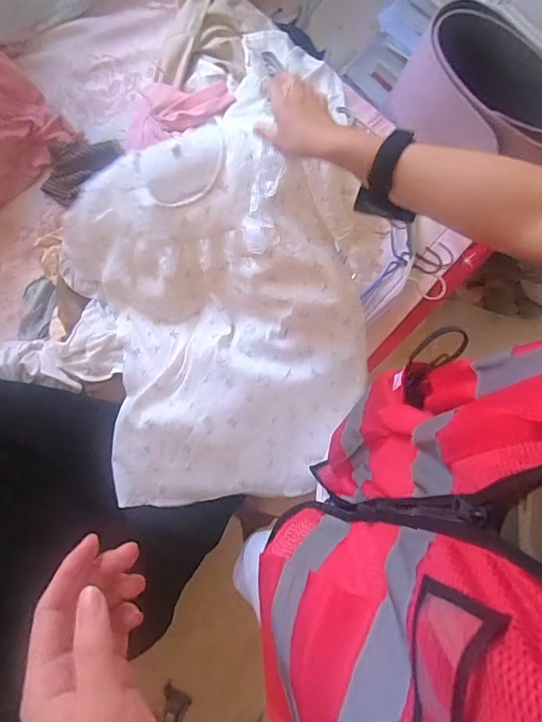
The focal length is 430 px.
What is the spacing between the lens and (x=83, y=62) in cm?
88.5

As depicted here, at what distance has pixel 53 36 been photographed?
88.5 centimetres

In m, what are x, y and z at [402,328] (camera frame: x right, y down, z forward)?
(0.271, -0.077, 0.943)

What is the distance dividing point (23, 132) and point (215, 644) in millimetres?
1506

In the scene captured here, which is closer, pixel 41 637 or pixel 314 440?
pixel 41 637

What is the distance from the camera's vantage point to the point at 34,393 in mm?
780

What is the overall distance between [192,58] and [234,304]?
0.600 m

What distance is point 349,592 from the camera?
370 mm

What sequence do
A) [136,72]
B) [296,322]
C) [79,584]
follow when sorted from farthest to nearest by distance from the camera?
[136,72] > [296,322] > [79,584]

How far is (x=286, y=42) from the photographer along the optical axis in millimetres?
941

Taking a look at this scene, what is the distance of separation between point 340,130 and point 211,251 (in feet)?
1.076

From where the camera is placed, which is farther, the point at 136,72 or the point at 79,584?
the point at 136,72

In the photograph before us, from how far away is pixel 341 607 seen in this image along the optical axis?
36.9cm

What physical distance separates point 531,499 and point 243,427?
564mm

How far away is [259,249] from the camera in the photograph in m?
0.681

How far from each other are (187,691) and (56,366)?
103.5 centimetres

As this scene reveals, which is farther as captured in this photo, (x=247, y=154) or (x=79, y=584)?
(x=247, y=154)

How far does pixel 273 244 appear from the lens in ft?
2.226

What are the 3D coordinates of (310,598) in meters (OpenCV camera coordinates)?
(0.030, 0.200, 0.405)

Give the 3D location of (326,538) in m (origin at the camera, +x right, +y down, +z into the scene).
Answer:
(0.050, 0.169, 0.453)

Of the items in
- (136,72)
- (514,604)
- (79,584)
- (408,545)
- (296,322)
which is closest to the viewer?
(514,604)

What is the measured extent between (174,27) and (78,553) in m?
1.090

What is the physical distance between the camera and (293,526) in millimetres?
496
